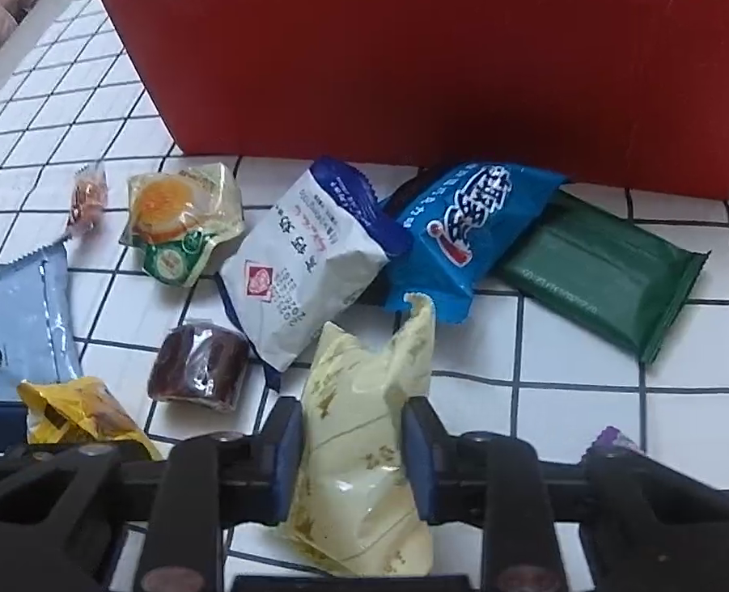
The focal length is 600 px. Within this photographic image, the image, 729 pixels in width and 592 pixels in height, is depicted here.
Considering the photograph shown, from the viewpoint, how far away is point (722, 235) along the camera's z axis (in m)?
0.23

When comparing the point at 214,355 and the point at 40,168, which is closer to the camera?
the point at 214,355

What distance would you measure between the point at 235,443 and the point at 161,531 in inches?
1.36

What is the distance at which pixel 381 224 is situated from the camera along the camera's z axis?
217mm

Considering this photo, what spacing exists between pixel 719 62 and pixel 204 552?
21.5 centimetres

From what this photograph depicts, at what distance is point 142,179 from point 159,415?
0.366ft

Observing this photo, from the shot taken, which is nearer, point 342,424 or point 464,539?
point 342,424

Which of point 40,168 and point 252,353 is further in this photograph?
point 40,168

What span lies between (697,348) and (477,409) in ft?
0.30

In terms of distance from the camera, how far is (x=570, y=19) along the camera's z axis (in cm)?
18.1

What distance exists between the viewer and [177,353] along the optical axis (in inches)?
8.67

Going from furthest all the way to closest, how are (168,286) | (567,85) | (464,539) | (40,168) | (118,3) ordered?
(40,168) → (168,286) → (118,3) → (567,85) → (464,539)

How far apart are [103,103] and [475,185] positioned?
0.28 metres

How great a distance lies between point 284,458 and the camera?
0.11m

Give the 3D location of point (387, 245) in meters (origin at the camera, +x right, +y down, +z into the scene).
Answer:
(0.008, -0.018, 0.209)

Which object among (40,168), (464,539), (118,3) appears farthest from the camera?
(40,168)

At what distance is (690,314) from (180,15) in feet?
0.80

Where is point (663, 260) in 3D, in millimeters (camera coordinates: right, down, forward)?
(117, -13, 215)

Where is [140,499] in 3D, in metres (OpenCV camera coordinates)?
(-0.036, 0.033, 0.088)

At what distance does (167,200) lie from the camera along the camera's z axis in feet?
0.83

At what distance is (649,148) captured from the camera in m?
0.22

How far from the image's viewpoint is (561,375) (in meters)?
0.21

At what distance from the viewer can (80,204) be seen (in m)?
0.29
